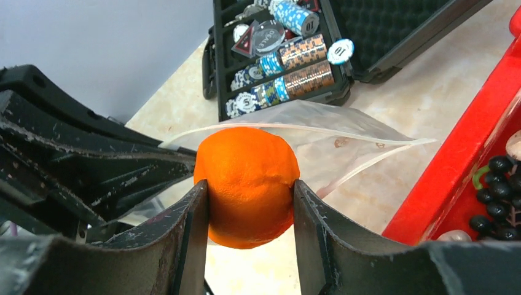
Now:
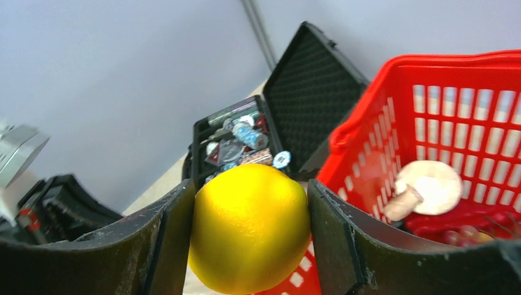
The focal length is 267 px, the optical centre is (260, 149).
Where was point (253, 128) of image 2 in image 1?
[298, 3]
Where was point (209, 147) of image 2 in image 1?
[237, 32]
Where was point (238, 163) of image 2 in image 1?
[278, 55]
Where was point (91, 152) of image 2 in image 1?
[88, 37]
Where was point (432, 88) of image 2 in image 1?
out of view
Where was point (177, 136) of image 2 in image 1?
[192, 15]
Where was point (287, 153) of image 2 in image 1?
[349, 42]
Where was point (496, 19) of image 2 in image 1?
out of view
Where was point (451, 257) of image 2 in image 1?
on the gripper
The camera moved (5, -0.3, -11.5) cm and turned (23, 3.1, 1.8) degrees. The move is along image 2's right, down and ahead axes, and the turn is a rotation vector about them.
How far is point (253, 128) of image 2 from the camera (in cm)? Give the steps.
Match in image 1: (298, 3)
Lens distortion: small
Corrected for the turn = (298, 3) rotated by (-23, -3.1, -1.8) degrees = (277, 122)
Parallax in x = 277 - 253 = 24 px
Pixels from centre = 277 - 260 = 17 px
Depth = (focal length * move right - pixels from centre * move ahead) / parallax = (267 * 5 - 17 * (-11.5)) / 24 = (1335 - (-195.5)) / 24 = 1530.5 / 24 = 63.8 cm
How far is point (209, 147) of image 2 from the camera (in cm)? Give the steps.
Match in image 1: (237, 32)
Lens distortion: small
Corrected for the turn = (237, 32) rotated by (-23, -3.1, -1.8) degrees = (223, 147)
Parallax in x = 223 - 209 = 14 px
Pixels from centre = 223 - 260 = -37 px
Depth = (focal length * move right - pixels from centre * move ahead) / parallax = (267 * 5 - (-37) * (-11.5)) / 14 = (1335 - 425.5) / 14 = 909.5 / 14 = 65.0 cm
